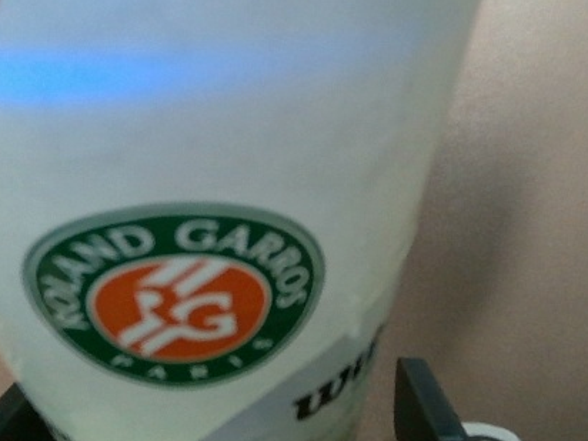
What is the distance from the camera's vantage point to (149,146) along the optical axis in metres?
0.051

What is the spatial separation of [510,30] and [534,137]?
100 millimetres

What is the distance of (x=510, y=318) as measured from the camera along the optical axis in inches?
7.60

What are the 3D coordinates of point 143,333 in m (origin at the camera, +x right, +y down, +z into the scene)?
(-0.017, 0.013, 0.064)

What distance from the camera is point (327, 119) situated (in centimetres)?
6.1

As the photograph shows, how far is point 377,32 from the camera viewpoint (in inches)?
2.58

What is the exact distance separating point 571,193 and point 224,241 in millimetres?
215

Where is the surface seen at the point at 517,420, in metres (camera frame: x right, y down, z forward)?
(0.066, 0.059, 0.170)

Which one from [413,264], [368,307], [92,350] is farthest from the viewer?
[413,264]

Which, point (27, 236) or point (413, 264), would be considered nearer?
point (27, 236)

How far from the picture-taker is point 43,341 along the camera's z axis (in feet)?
0.216

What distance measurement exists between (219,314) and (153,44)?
0.104ft

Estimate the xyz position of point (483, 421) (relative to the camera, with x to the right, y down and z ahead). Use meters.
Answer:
(0.056, 0.059, 0.169)

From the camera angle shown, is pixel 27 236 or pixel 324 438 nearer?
pixel 27 236

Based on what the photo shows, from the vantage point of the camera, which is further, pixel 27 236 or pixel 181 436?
pixel 181 436

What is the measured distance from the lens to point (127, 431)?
8.0cm

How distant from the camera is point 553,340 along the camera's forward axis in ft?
0.618

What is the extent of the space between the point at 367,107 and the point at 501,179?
0.187 m

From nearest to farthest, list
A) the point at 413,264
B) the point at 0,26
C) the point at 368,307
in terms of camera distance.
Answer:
1. the point at 0,26
2. the point at 368,307
3. the point at 413,264

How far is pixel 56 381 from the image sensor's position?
0.238ft

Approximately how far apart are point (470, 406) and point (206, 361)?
0.126 meters

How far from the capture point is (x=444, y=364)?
0.181 m
